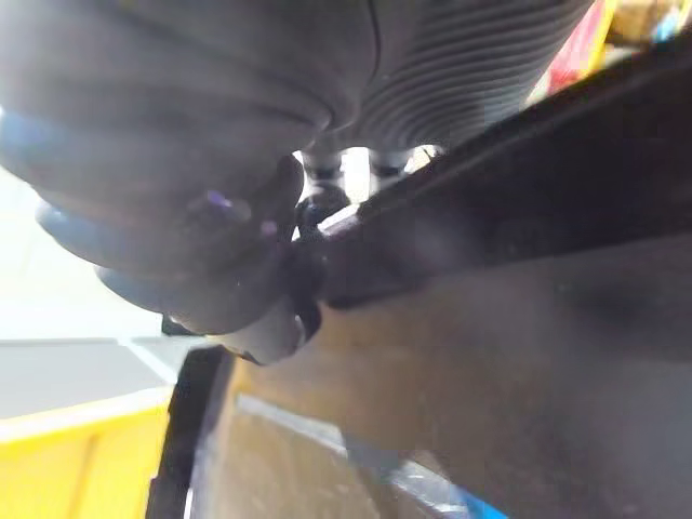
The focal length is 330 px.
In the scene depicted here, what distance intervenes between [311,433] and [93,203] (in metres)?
0.104

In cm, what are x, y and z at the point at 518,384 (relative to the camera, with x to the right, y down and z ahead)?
(4.0, 2.5, 7.3)

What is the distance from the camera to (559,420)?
6.7cm

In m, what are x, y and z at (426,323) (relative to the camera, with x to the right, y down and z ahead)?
(0.025, 0.015, 0.092)

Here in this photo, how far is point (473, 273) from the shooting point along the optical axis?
3.16 inches

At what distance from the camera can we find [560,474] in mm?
67

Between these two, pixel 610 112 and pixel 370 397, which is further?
pixel 370 397

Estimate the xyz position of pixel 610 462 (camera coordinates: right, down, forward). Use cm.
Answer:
(5.2, 3.6, 6.1)

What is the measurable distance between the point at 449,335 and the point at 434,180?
0.042 metres

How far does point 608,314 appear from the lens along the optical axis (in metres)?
0.061

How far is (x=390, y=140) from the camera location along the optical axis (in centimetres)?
10.5

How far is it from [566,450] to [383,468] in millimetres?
51

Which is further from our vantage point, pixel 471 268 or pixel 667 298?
pixel 471 268

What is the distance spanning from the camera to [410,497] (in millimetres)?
91

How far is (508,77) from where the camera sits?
79 mm

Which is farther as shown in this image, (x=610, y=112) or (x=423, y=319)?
(x=423, y=319)

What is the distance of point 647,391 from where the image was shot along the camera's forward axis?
0.190 feet

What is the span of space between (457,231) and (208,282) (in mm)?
57

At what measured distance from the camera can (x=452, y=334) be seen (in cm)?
8.6

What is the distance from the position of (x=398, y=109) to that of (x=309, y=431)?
11.3 centimetres

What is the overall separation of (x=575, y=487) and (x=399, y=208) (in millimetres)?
68
